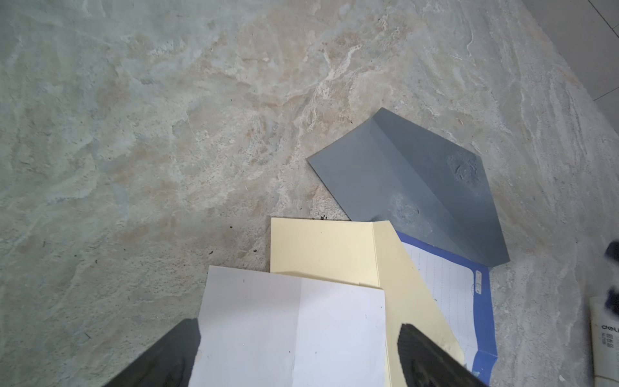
**Is the list [the white folded letter at pixel (290, 334), the grey envelope at pixel (402, 181)] already sorted by image x from smallest to largest, with x growing rightward?**
yes

**From the camera's viewpoint, should the white folded letter at pixel (290, 334) be moved right or left to close the sideways gap to the grey envelope at pixel (402, 181)?**
right

